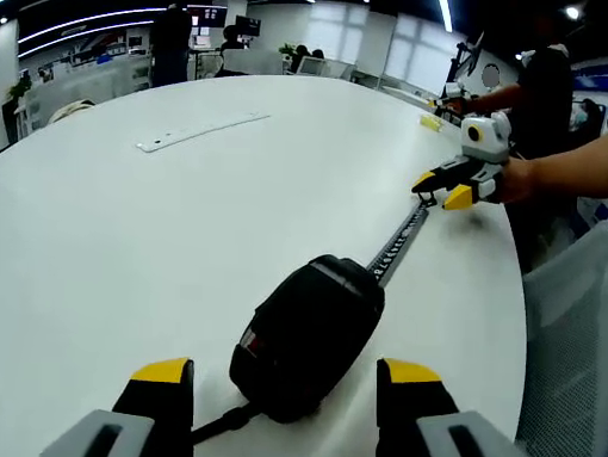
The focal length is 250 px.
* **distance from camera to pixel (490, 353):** 17 cm.
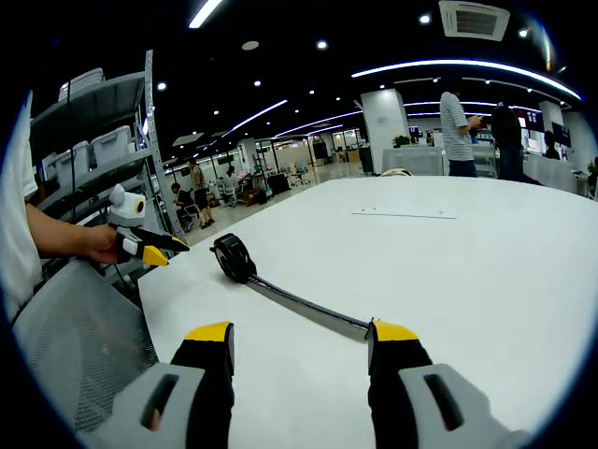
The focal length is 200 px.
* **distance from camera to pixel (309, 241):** 46 cm.
